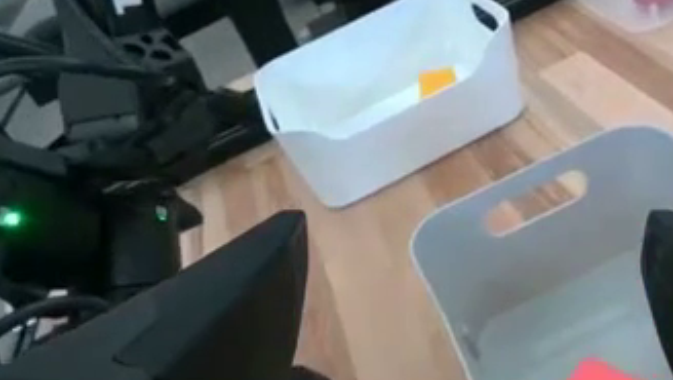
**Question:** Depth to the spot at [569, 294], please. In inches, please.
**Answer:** 13.9in

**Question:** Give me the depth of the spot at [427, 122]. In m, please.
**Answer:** 0.477m

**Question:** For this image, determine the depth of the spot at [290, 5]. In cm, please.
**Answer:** 100.7cm

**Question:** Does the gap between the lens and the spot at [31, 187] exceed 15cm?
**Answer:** yes

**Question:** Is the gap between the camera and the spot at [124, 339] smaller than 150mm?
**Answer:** yes

